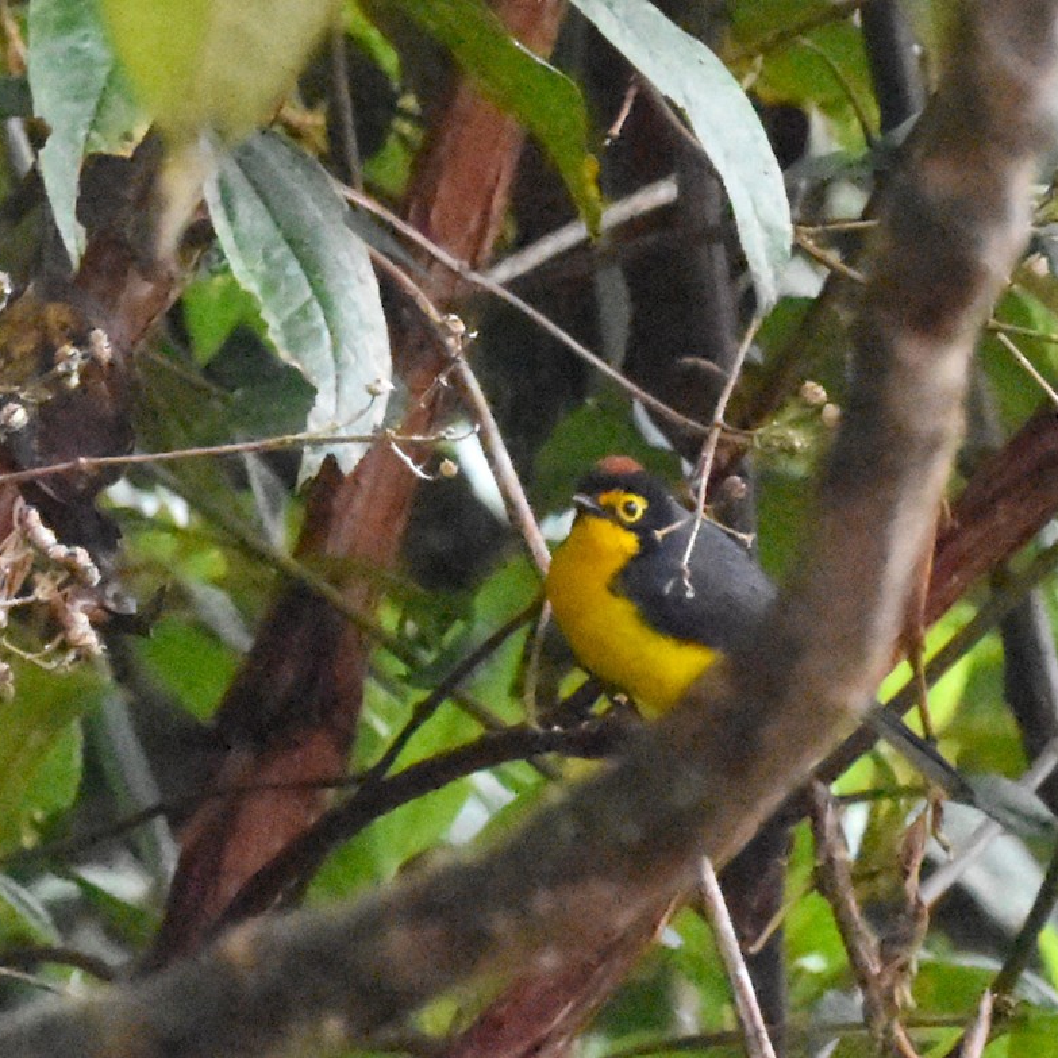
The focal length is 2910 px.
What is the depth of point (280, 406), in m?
0.603
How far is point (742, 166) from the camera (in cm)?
49.4
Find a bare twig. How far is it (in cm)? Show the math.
Position in the image: (523, 308)
Opposite edges: (339, 185), (706, 433)
Apparent span = sqrt((706 - 339)**2 + (433 - 185)**2) = 443 px
Actual span ~ 8.4 cm
Depth = focal length * actual span / apparent span = 2910 * 8.4 / 443 = 55.2 cm
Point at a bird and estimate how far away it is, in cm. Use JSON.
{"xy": [697, 612], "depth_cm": 73.7}
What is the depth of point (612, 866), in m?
0.327
